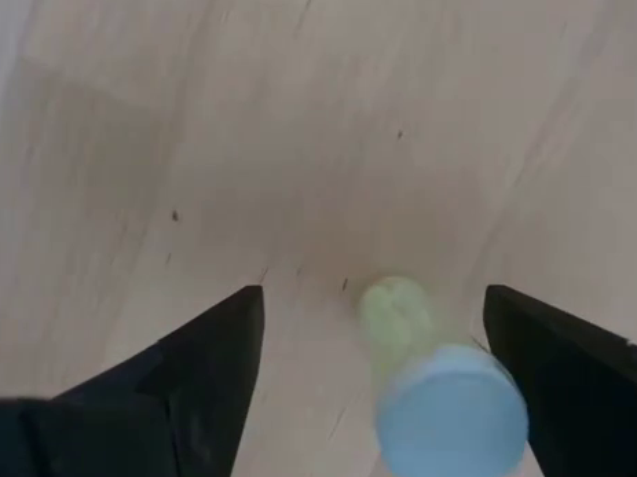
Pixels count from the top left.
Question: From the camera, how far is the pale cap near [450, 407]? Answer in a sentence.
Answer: I'd say 7.6 cm.

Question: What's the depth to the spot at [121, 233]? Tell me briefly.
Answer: Depth: 13.0 cm.

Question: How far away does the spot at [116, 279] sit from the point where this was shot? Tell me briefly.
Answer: About 13.3 cm from the camera.

